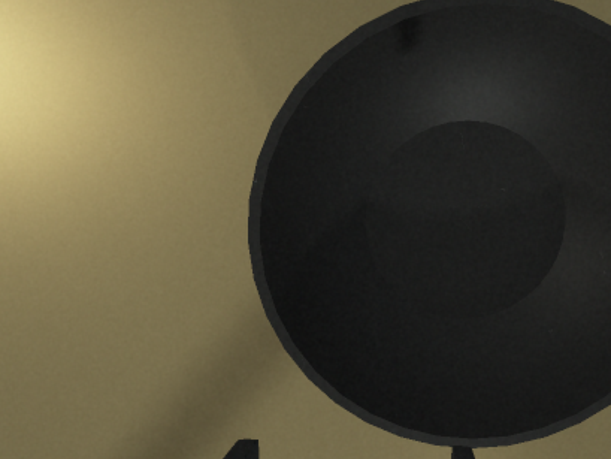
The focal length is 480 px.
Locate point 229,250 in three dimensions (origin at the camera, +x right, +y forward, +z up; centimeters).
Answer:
(-2.3, 16.3, -0.7)

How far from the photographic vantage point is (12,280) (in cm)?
18.0

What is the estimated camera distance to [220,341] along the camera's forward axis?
0.170 metres

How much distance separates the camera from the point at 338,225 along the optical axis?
0.475 ft

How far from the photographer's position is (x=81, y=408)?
18.4 centimetres

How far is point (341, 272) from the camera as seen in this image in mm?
145

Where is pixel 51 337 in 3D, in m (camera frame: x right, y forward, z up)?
(-0.083, 0.181, -0.036)

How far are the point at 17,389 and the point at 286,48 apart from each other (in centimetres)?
14.8

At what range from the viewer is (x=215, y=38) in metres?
0.152

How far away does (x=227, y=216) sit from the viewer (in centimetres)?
16.1

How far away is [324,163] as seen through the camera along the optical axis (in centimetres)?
13.6
